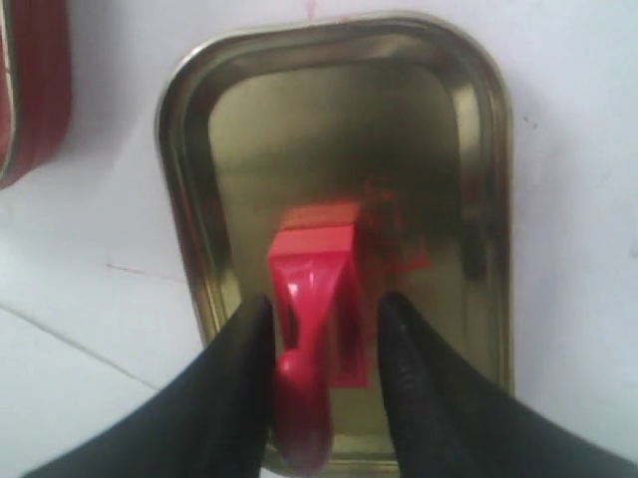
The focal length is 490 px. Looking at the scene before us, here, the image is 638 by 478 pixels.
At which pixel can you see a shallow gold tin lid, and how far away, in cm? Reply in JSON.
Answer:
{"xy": [184, 199], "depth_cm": 13.4}

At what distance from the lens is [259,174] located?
5.15 inches

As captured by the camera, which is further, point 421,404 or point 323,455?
point 323,455

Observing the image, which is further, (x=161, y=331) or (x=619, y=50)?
(x=161, y=331)

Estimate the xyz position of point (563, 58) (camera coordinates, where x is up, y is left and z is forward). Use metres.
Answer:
(0.036, -0.056, 0.112)

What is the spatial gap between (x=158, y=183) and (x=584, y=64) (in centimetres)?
11.0

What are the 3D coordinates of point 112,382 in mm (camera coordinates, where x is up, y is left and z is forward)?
(-55, 68, 165)

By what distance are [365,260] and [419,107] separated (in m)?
0.044

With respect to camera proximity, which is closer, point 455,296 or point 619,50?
point 619,50

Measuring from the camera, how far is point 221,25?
0.393 ft

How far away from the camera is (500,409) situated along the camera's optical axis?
70 millimetres

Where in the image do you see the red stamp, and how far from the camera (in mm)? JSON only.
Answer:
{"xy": [318, 289], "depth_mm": 107}

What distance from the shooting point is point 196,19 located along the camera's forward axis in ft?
0.394

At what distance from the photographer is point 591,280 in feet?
0.427

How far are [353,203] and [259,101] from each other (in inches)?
1.40

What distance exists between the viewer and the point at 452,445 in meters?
0.061

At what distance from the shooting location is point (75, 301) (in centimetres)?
15.5

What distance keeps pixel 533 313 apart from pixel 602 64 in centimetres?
6.6

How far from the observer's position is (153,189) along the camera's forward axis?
0.450 feet
